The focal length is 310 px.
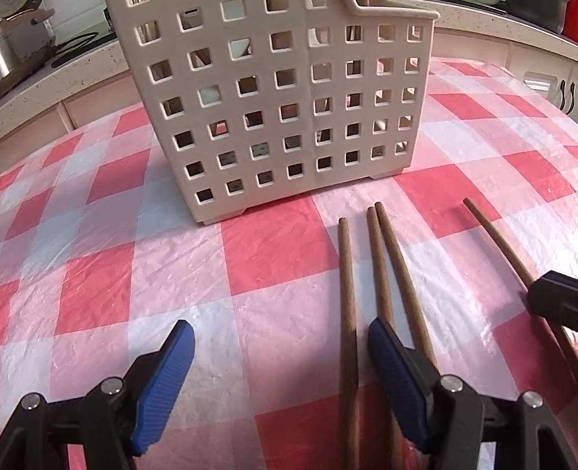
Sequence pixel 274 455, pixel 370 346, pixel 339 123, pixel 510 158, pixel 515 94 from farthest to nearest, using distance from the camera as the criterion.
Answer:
1. pixel 515 94
2. pixel 510 158
3. pixel 339 123
4. pixel 370 346
5. pixel 274 455

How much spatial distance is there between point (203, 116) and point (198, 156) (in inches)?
0.85

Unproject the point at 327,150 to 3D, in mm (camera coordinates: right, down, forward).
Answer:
(20, -45, 158)

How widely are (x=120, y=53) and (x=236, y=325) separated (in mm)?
324

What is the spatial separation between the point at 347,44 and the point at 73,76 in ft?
1.081

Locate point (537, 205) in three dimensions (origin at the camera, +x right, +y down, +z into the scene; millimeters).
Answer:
(176, -23, 163)

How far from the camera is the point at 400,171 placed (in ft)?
0.615

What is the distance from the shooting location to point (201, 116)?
0.408 feet

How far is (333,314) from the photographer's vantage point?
131 millimetres

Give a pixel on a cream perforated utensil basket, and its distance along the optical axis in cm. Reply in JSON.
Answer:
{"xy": [263, 86], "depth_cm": 12.2}

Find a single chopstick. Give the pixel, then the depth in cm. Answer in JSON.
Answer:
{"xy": [510, 256], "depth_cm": 13.5}

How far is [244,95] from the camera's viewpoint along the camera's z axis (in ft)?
0.405

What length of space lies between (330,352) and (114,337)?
0.106m

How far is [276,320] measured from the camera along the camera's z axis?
0.132 meters

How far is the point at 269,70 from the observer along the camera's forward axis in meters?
0.117

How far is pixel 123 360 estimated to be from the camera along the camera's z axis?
0.122 m

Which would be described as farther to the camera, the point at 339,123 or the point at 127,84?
the point at 127,84

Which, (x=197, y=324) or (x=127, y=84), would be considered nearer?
(x=197, y=324)

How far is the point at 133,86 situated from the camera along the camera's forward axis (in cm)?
30.9
